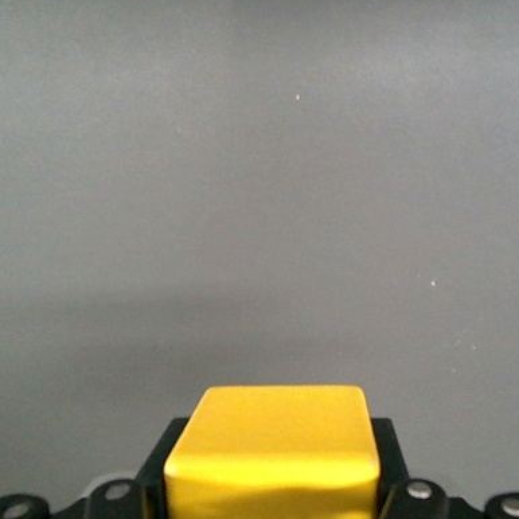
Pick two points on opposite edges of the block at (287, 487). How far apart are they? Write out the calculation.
Real size ≈ 4.8 cm
Opposite edges: (166, 487), (378, 487)
Apparent size = 378 − 166 = 212 px
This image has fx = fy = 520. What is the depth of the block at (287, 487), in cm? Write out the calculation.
Depth = focal length × real size ÷ apparent size = 520 × 4.8 ÷ 212 = 11.8 cm
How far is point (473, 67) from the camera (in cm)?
49.6
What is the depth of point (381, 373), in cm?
57.2
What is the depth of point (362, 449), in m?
0.12
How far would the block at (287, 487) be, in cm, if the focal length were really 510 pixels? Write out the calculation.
Depth = focal length × real size ÷ apparent size = 510 × 4.8 ÷ 212 = 11.5 cm
